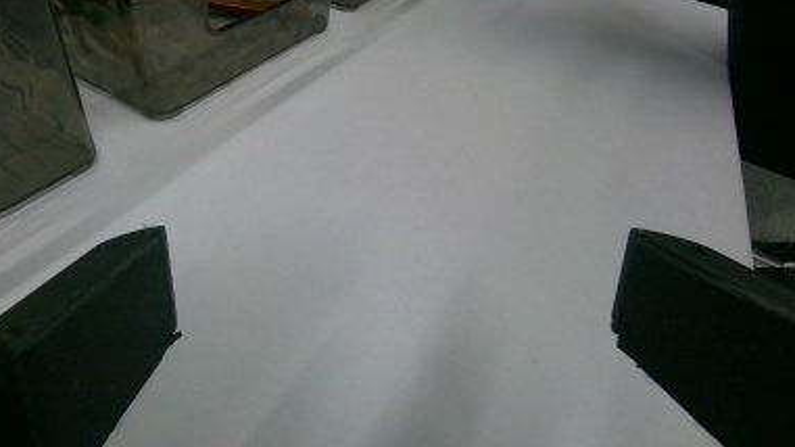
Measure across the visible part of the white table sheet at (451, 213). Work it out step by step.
True span ≈ 33.4 cm
Opposite edges: (7, 213), (743, 213)
Span in pixels = 743 - 7 = 736 px
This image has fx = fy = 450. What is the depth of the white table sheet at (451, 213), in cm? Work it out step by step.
Depth = focal length · true span / span in pixels = 450 · 33.4 / 736 = 20.4 cm
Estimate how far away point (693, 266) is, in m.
0.07
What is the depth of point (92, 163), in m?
0.19
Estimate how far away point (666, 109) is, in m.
0.30
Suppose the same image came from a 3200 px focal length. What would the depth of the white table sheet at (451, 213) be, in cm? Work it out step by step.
Depth = focal length · true span / span in pixels = 3200 · 33.4 / 736 = 145.2 cm
